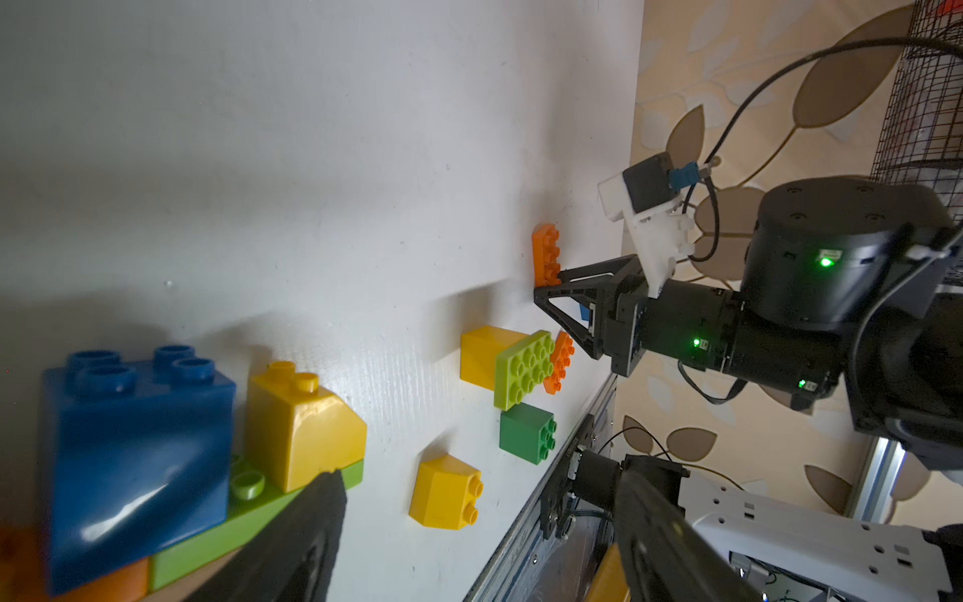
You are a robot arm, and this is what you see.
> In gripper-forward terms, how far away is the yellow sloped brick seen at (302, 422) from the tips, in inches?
Around 0.8 inches to go.
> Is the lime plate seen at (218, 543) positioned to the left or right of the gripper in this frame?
Going by the photo, left.
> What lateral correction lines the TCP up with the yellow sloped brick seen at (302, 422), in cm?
I'd say 5.9 centimetres left.
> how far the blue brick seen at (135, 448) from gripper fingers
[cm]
8.3 centimetres in a straight line.
